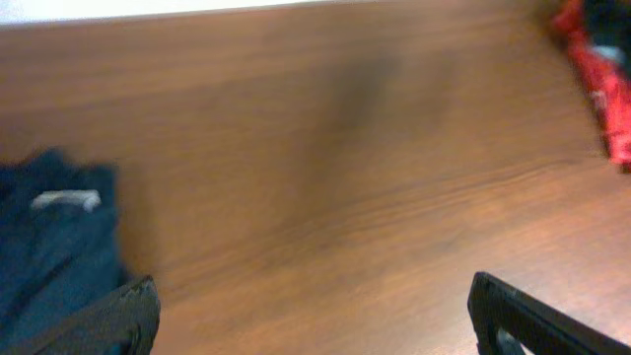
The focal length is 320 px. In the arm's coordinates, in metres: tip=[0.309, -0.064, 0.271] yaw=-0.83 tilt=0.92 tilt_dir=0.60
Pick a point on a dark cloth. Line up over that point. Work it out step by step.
Dark cloth: pixel (60, 260)
Going straight down, the gripper lands at: (266, 320)
Gap right in the image ~ -0.189 m
Gap up in the image ~ 0.044 m
Image right, in the arm's axes = (cos(yaw), sin(yaw)) = (cos(-0.83), sin(-0.83)) = (0.675, -0.738)
Image up, in the arm's axes = (-sin(yaw), cos(yaw)) = (0.738, 0.675)
Move = gap right * image right + gap up * image up = -0.189 * (0.675, -0.738) + 0.044 * (0.738, 0.675) = (-0.095, 0.169) m
Goal = tip + move = (0.309, -0.064) + (-0.095, 0.169) = (0.214, 0.105) m
Length of the move = sqrt((-0.095)**2 + 0.169**2) = 0.194 m
Lined up to begin with (within 0.02 m)? 0.194 >= 0.02, so no
